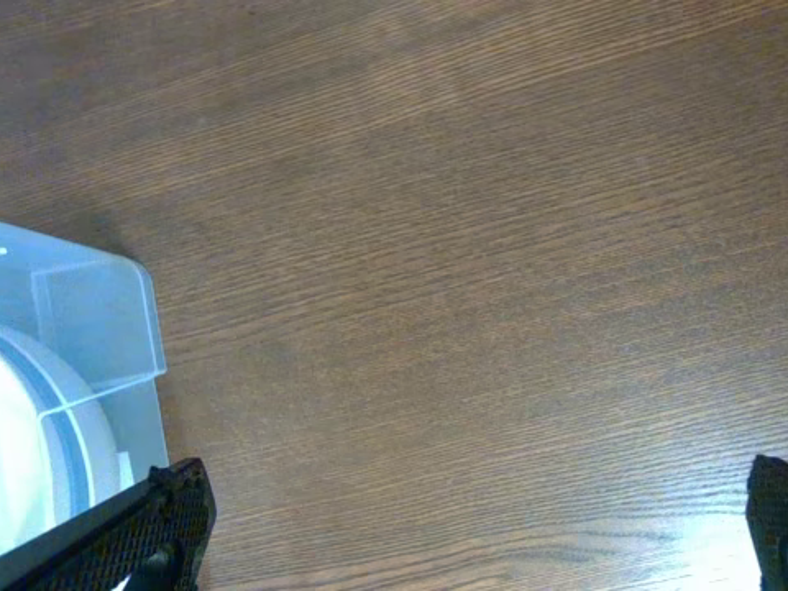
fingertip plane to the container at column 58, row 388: 153 millimeters
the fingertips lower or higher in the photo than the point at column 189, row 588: Higher
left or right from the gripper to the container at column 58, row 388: Left
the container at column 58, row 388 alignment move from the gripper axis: Left by 212 millimeters, down by 86 millimeters
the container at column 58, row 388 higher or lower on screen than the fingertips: Higher
